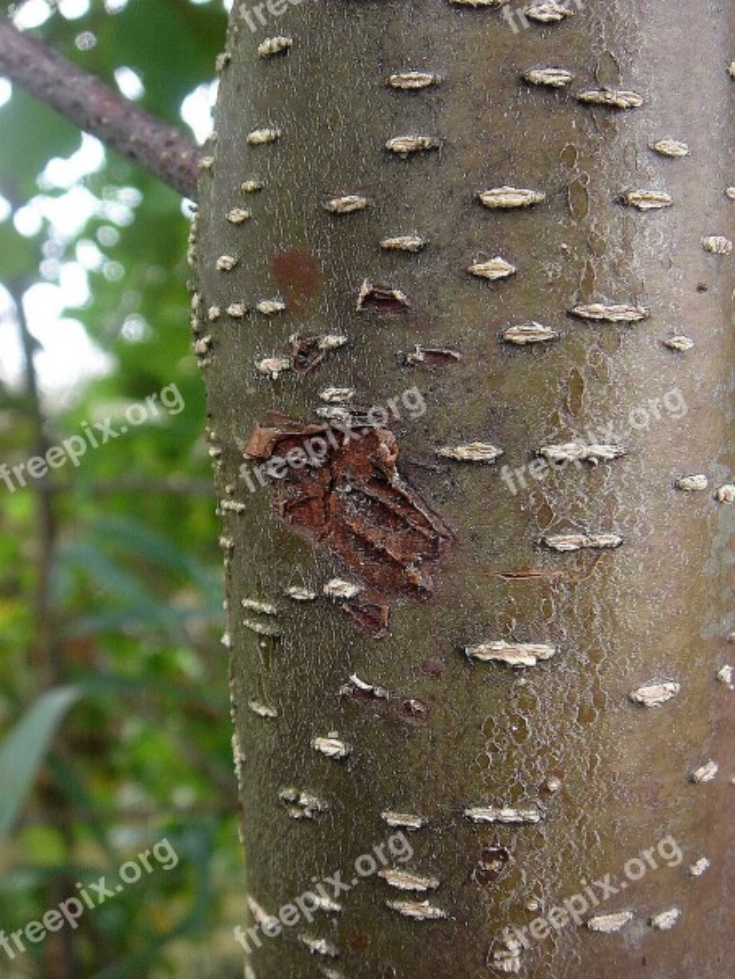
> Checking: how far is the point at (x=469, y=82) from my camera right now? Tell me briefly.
Approximately 16.9 centimetres.
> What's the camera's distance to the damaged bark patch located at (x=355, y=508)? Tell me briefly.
About 18.0 centimetres from the camera.
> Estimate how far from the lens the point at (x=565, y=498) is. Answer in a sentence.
Its depth is about 17.4 centimetres.
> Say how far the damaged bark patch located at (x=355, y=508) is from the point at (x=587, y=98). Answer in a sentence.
It's about 5.9 centimetres.
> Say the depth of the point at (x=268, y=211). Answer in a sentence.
Its depth is about 18.1 centimetres.
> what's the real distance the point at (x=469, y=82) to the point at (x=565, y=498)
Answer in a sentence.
I'd say 5.3 centimetres.
